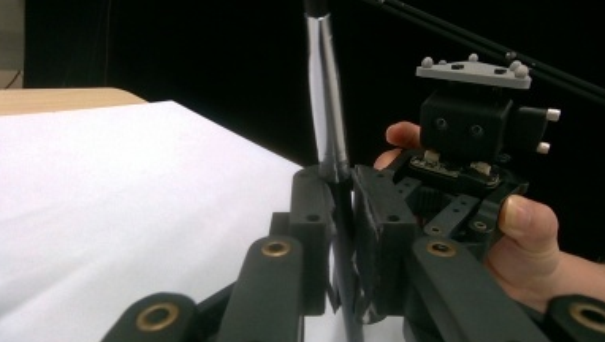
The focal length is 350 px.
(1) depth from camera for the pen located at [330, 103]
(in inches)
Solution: 3.4
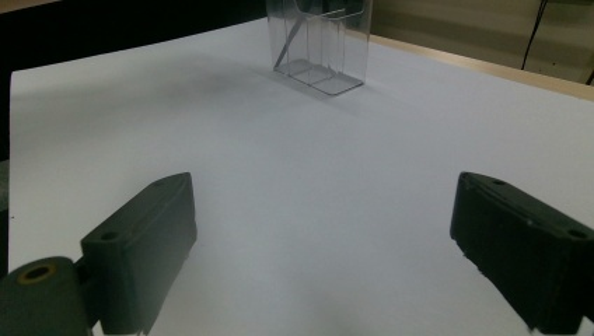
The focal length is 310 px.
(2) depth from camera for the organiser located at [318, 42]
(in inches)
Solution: 13.0
